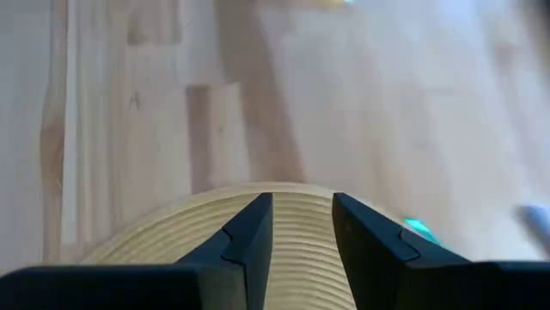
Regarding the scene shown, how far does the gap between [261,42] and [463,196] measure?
8.59 inches

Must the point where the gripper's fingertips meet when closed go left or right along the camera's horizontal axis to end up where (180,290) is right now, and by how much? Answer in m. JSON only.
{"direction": "left", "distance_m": 0.023}

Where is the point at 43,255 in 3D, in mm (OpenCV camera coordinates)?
(-153, 64, 178)

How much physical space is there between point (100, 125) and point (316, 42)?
0.621ft

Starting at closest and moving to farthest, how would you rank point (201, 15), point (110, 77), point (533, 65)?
point (110, 77), point (201, 15), point (533, 65)

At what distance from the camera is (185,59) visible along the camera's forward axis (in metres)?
0.23

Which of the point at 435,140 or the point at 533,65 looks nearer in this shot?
the point at 435,140

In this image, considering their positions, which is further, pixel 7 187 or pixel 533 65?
pixel 533 65

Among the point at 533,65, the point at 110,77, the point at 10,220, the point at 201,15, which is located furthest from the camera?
the point at 533,65

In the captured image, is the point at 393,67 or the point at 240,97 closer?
the point at 240,97

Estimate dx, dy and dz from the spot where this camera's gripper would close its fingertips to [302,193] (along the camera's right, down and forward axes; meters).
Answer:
(0.006, 0.010, 0.104)

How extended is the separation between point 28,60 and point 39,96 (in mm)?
31

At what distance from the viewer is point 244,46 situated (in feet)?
0.78

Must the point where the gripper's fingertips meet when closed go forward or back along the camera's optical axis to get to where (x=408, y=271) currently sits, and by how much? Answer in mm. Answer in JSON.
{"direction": "back", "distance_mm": 54}

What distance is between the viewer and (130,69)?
0.713 feet

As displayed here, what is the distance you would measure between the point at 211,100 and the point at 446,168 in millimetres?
207

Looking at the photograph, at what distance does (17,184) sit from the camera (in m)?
0.19

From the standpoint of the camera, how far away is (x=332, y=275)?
0.663 ft

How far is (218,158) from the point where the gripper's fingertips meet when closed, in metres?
0.12

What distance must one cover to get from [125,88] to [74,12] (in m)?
0.08

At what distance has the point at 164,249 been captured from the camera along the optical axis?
189 millimetres

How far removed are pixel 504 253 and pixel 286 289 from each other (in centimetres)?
18.5

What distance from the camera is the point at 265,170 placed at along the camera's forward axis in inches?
8.40

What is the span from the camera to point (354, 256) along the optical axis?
0.270 feet

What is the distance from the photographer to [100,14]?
8.84 inches

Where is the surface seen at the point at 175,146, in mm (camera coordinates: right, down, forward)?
(-78, -7, 208)

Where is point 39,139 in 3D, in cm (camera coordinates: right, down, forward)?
(-17.0, -1.2, 19.5)
